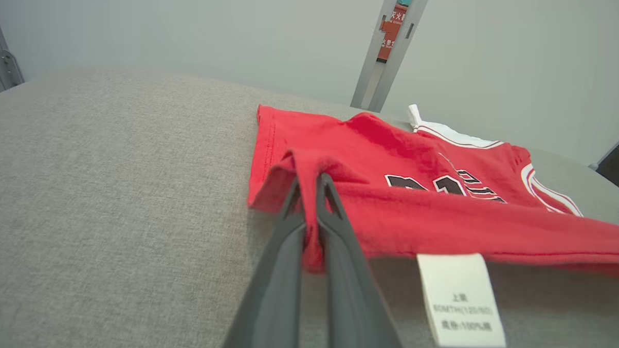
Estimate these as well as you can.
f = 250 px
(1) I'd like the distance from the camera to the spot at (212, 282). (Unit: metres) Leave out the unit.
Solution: 0.161
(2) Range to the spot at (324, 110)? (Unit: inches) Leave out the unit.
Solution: 15.5
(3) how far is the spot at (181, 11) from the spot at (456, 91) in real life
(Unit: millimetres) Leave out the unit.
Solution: 777
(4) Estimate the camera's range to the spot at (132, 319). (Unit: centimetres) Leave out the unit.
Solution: 13.8
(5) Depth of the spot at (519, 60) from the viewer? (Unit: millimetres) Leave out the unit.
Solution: 671
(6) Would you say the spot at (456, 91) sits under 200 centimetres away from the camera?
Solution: yes
